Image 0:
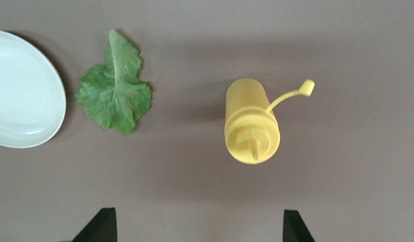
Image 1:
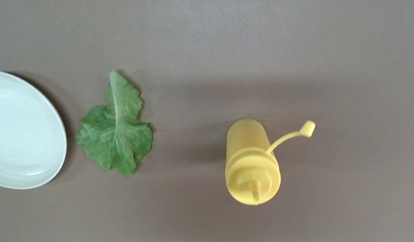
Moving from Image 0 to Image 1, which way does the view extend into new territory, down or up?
up

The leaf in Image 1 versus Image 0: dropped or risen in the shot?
dropped

